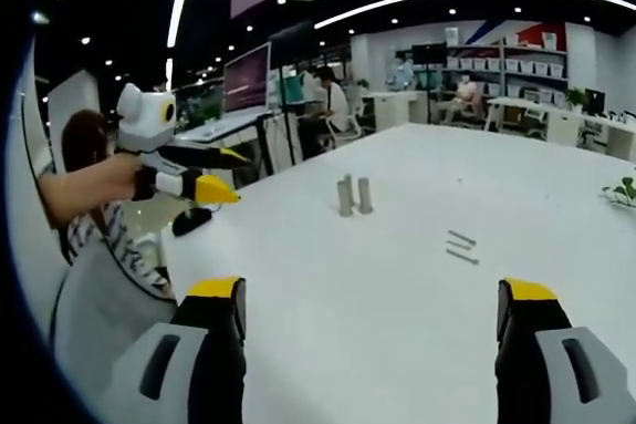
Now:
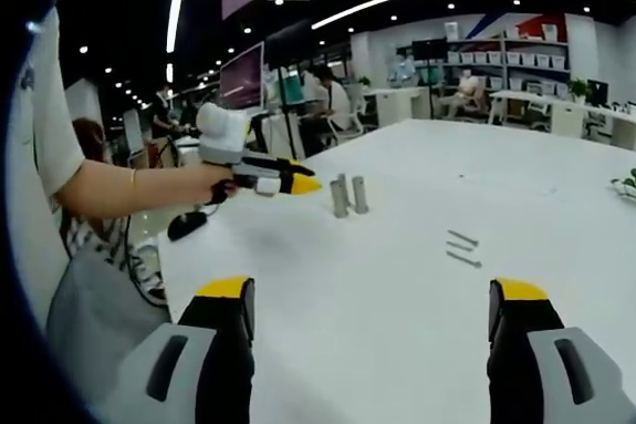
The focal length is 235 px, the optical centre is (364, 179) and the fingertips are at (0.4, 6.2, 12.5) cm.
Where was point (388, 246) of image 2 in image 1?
[391, 244]
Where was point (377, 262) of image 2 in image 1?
[381, 259]
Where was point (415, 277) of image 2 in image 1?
[417, 273]
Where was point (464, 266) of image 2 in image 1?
[462, 264]
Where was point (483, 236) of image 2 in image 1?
[480, 237]
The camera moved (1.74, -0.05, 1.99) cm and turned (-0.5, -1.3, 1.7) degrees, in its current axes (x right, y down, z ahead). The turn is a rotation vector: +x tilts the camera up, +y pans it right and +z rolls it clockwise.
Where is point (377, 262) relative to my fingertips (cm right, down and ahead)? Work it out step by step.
In image 1: (381, 259)
Lens distortion: small
With the camera's turn undone = (381, 259) rotated by (0.5, 1.3, -1.7) degrees = (389, 256)
Parallax in x = 389 - 377 = 12 px
Pixels from centre = 389 - 364 = 25 px
Depth = (focal length * move right - pixels from centre * move ahead) / parallax = (235 * 1.74 - 25 * 1.99) / 12 = (408.9 - 49.75) / 12 = 359.15 / 12 = 29.9 cm
Right of the camera ≈ 1.7 cm
Down from the camera ≈ 11.1 cm
Offset = (right, down, depth) - fingertips = (1.7, 11.1, 29.9) - (0.4, 6.2, 12.5) = (1.3, 4.9, 17.4) cm
Between the fingers? no
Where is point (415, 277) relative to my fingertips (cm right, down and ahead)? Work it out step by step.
In image 1: (417, 273)
Lens distortion: too large to triangulate
Depth by eye ≈ 26.3 cm
Right of the camera ≈ 6.1 cm
Down from the camera ≈ 11.9 cm
Offset = (right, down, depth) - fingertips = (6.1, 11.9, 26.3) - (0.4, 6.2, 12.5) = (5.7, 5.7, 13.8) cm
Between the fingers? no
